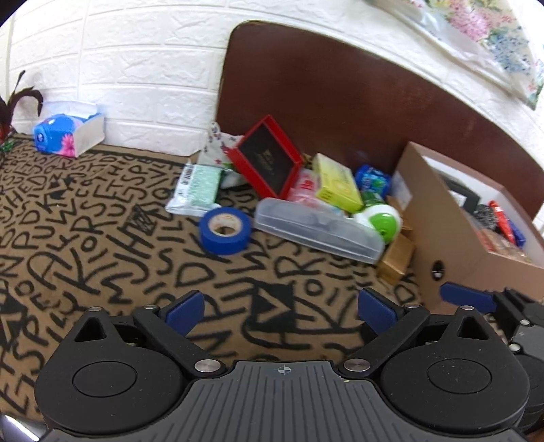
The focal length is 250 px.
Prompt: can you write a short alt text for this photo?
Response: assorted small items and an open box on an animal print cover, in front of a white brick-patterned wall.

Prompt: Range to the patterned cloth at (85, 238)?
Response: 8.9 in

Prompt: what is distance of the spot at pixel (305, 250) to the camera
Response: 11.8 in

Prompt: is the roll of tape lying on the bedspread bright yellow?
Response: no, the roll of tape is blue.

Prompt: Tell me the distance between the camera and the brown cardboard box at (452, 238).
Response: 9.9 in

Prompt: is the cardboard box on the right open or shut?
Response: it's open

